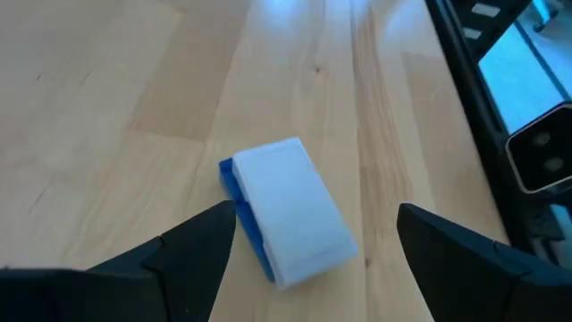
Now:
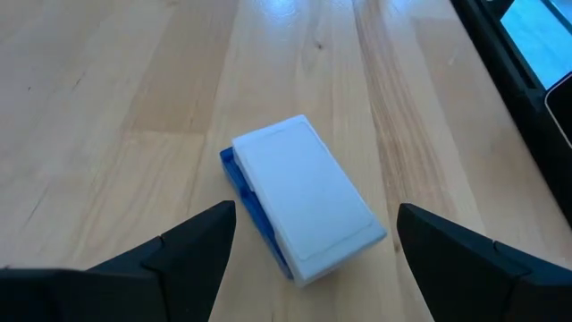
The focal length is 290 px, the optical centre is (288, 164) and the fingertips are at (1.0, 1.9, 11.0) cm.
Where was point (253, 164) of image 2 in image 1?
[249, 177]
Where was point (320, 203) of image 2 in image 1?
[305, 218]
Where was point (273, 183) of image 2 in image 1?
[267, 197]
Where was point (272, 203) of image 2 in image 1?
[263, 214]
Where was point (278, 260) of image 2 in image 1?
[263, 265]
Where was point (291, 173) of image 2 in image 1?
[283, 190]
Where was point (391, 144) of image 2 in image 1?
[371, 169]
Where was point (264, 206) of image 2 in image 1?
[256, 216]
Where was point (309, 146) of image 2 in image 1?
[300, 167]
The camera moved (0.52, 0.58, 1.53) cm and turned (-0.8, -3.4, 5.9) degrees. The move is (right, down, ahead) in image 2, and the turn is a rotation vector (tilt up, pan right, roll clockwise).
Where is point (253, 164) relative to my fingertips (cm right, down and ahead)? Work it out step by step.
In image 1: (249, 177)
Lens distortion: small
With the camera's turn undone = (249, 177) rotated by (0.8, 3.4, -5.9) degrees = (268, 176)
Parallax in x = 268 - 253 = 15 px
Pixels from centre = 268 - 288 = -20 px
Depth = (focal length * move right - pixels from centre * move ahead) / parallax = (290 * 0.52 - (-20) * 1.53) / 15 = (150.8 - (-30.6)) / 15 = 181.4 / 15 = 12.1 cm
Right of the camera = (x - centre x) * depth / focal length = (253 - 288) * 12.1 / 290 = -1.5 cm
Down from the camera = (y - centre y) * depth / focal length = (164 - 164) * 12.1 / 290 = 0.0 cm
From the fingertips = (right, down, depth) - fingertips = (-1.5, 0.0, 12.1) - (1.0, 1.9, 11.0) = (-2.5, -1.9, 1.1) cm
Between the fingers? no
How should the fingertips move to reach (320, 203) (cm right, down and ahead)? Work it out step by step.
In image 1: (305, 218)
Lens distortion: small
With the camera's turn undone = (305, 218) rotated by (0.8, 3.4, -5.9) degrees = (328, 211)
Parallax in x = 328 - 320 = 8 px, too small to triangulate
Depth by eye ~ 10.6 cm
Right of the camera = (x - centre x) * depth / focal length = (320 - 288) * 10.6 / 290 = 1.2 cm
Down from the camera = (y - centre y) * depth / focal length = (203 - 164) * 10.6 / 290 = 1.4 cm
From the fingertips = (right, down, depth) - fingertips = (1.2, 1.4, 10.6) - (1.0, 1.9, 11.0) = (0.2, -0.5, -0.4) cm
Between the fingers? yes
